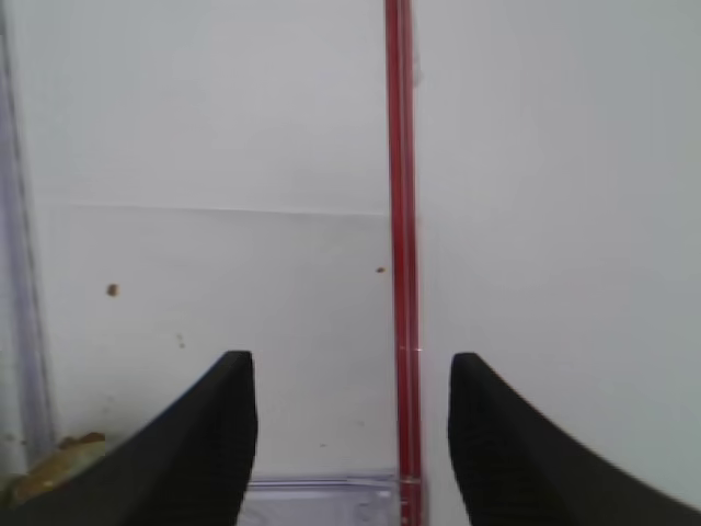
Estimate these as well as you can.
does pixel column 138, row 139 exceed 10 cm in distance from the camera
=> Yes
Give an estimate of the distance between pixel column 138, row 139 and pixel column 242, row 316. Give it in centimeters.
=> 8.6
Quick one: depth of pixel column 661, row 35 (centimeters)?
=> 21.5
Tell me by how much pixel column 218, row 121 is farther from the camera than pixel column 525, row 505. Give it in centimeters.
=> 14.8
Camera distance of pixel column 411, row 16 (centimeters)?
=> 21.5
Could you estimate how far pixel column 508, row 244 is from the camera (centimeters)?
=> 22.8
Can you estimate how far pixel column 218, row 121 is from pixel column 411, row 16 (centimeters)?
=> 8.9
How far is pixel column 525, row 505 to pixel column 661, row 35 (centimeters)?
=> 21.0
